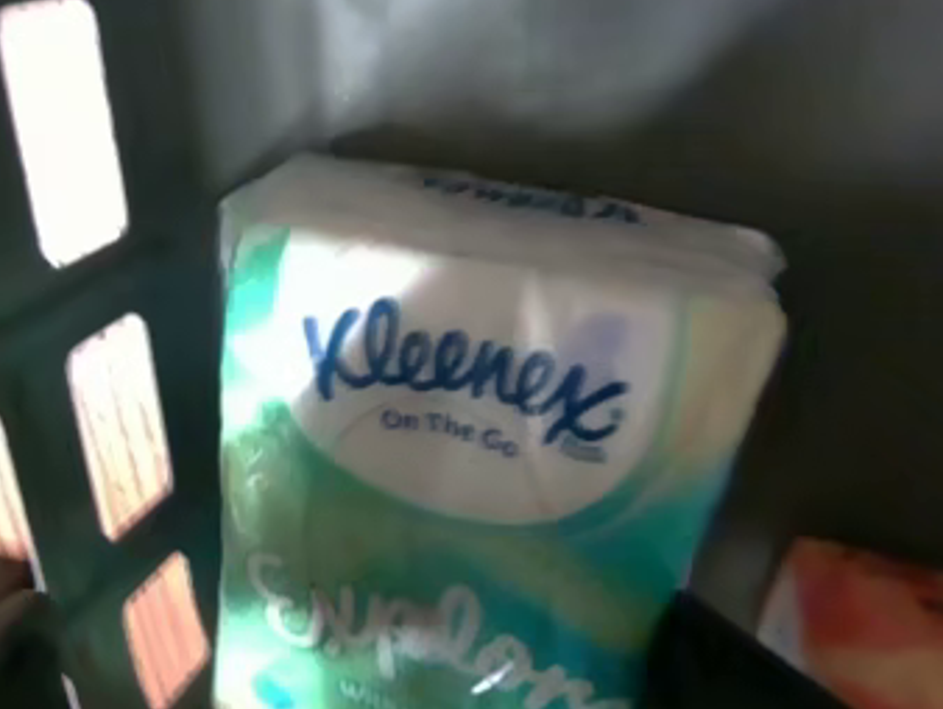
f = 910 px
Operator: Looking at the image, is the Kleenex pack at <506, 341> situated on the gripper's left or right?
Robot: right
